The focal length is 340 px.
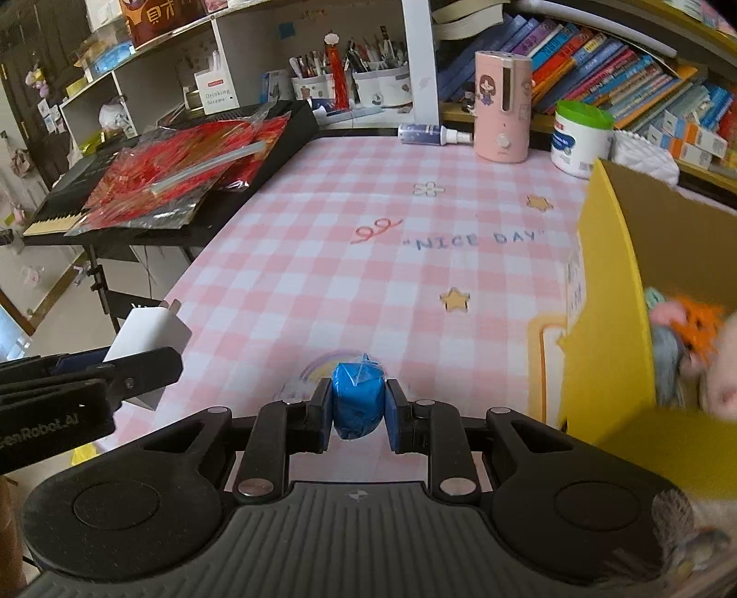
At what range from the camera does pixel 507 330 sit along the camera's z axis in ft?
0.854

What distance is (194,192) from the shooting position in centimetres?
39.4

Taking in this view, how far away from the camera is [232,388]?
0.260 m

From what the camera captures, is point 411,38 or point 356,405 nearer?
point 356,405

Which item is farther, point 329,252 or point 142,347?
point 329,252

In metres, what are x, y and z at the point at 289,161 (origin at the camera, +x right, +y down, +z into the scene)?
(-0.112, -0.243, 0.540)

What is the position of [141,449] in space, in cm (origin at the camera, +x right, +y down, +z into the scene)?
(-4.7, 3.2, 6.1)

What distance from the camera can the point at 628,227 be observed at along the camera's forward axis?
0.747ft

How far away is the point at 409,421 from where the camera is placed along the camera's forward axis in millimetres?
95

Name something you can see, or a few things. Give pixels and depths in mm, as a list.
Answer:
- yellow box (608, 295): 155 mm

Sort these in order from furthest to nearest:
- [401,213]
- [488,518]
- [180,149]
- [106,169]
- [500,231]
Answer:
[106,169]
[180,149]
[401,213]
[500,231]
[488,518]

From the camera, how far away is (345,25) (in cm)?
63.7

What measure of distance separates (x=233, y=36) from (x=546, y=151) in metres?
0.687

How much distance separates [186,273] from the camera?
37.3 centimetres

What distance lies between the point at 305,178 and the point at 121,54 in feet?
2.554

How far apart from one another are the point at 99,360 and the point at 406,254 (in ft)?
0.923

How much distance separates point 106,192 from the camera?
1.684ft

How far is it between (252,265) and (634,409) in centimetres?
35.4
